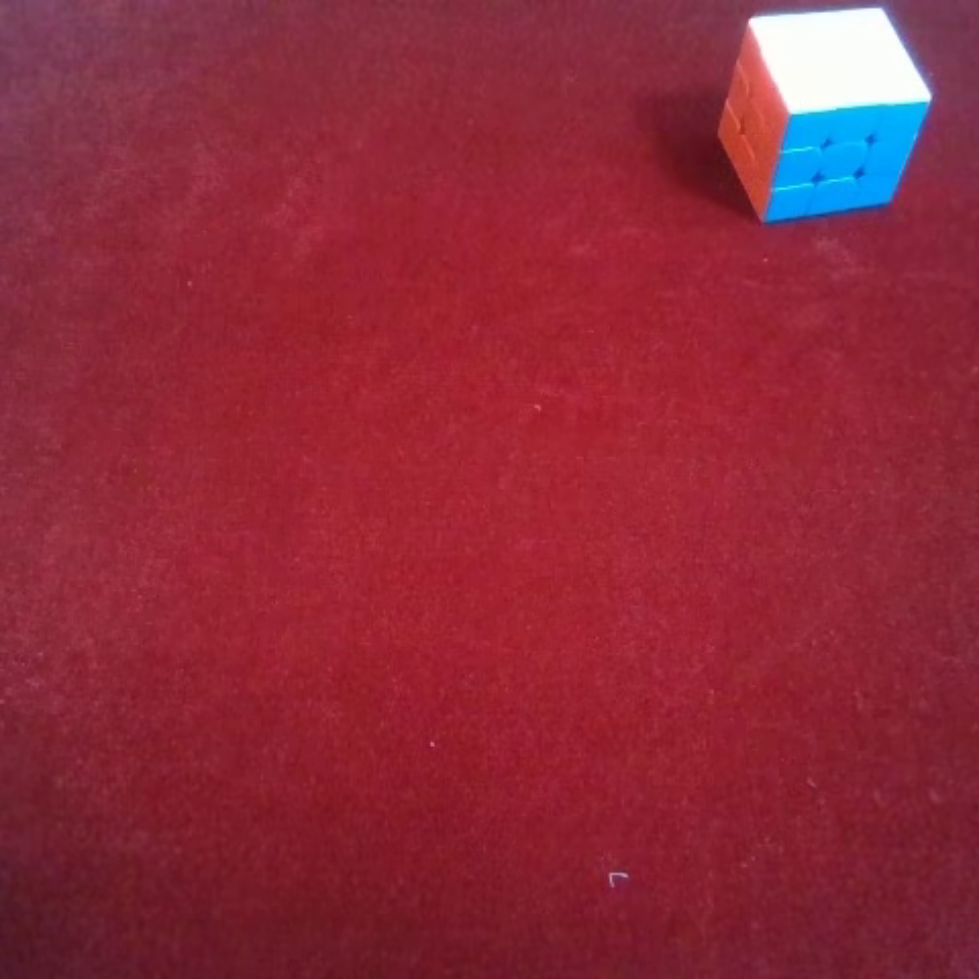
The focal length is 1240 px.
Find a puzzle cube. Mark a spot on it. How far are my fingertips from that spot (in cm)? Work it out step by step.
Where the fingertips would meet: at (496, 782), depth ≈ 12.0 cm
Puzzle cube: at (827, 102), depth ≈ 45.8 cm
Ahead = object depth − fingertip depth = 45.8 − 12.0 = 33.8 cm
Right of the fingertips ≈ 13.1 cm
Down from the fingertips ≈ -17.0 cm
Distance = √(ahead² + right² + down²) = √(33.8² + 13.1² + (-17.0)²) = 40.0 cm
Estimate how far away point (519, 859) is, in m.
0.361
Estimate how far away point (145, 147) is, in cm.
51.9
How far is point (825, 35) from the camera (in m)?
0.478
